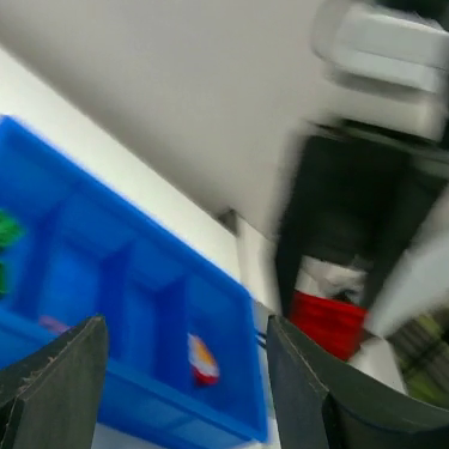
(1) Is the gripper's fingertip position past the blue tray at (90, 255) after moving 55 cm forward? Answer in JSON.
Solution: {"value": true}
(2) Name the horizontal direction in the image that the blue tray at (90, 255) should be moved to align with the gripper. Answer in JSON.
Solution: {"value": "right"}
